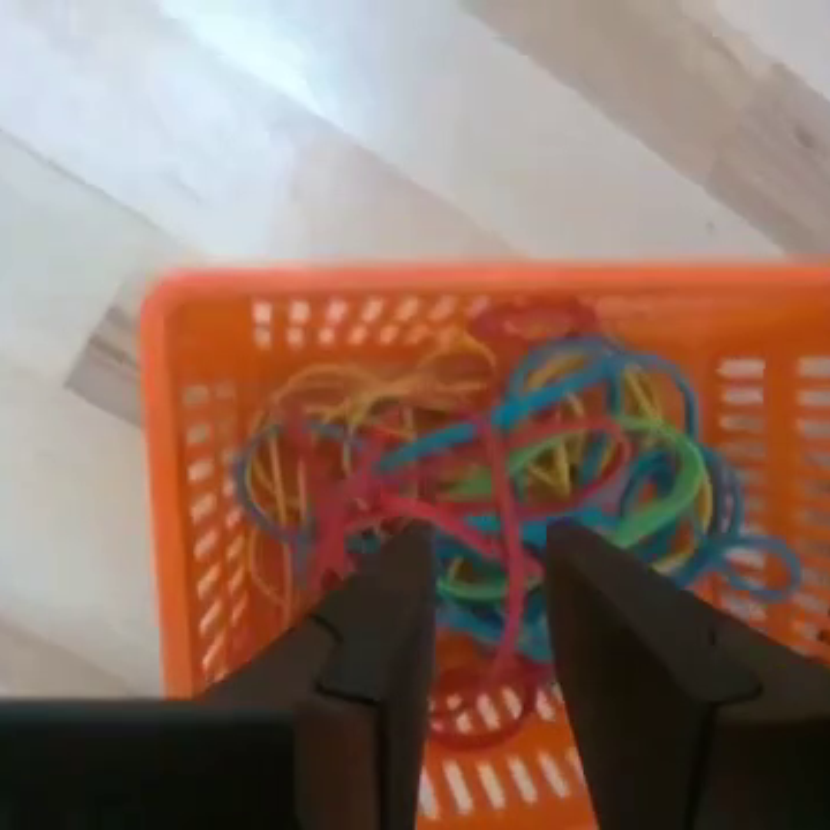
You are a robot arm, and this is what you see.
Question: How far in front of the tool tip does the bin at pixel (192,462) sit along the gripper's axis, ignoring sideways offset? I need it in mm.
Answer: about 29 mm

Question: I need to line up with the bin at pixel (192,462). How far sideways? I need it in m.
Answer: 0.052 m to the left

